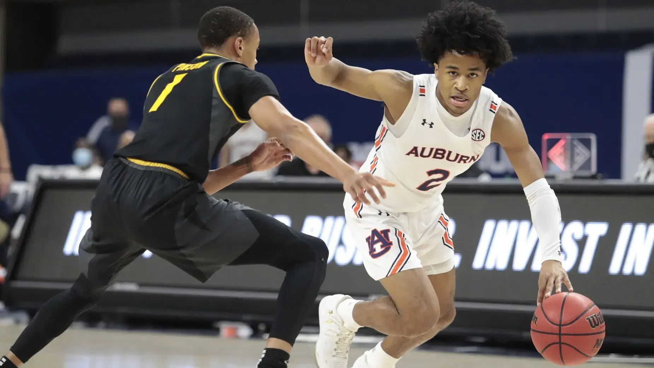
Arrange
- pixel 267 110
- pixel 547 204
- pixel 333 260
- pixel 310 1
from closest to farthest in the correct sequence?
pixel 267 110
pixel 547 204
pixel 333 260
pixel 310 1

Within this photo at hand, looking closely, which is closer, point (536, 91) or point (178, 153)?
point (178, 153)

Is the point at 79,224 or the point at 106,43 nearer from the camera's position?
the point at 79,224

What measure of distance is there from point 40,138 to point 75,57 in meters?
2.89

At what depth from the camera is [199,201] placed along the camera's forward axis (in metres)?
7.61

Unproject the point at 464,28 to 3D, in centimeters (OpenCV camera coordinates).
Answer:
(69, -78, 832)

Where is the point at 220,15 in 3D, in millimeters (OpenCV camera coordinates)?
(-521, -825, 8148)

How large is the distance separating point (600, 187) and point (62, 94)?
1698 cm

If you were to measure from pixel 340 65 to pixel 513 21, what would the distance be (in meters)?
16.6

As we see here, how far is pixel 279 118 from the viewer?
23.1ft

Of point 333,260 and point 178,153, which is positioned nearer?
point 178,153

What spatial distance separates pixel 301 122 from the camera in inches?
275

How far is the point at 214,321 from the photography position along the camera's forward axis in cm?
1493

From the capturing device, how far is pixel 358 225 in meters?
8.92

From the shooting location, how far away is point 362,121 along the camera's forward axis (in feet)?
79.1

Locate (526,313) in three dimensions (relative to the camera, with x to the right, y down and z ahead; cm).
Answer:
(146, 95, 1216)

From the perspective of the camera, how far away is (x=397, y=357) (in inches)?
364

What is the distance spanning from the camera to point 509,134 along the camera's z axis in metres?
8.57

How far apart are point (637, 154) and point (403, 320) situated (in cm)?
1333

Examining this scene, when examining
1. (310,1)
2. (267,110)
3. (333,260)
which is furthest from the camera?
(310,1)

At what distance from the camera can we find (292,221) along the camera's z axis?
14008mm

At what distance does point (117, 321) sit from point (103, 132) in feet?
23.6

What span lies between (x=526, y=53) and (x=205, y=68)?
16.7m
